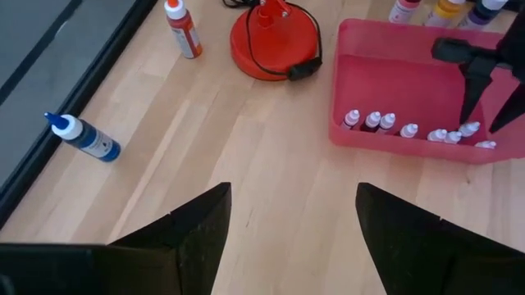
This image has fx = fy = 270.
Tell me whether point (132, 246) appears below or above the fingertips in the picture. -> below
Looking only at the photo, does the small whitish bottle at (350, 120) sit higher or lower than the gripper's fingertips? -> higher
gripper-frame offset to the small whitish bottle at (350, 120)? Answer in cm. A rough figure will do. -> 11 to the right, 3 down, 27 forward
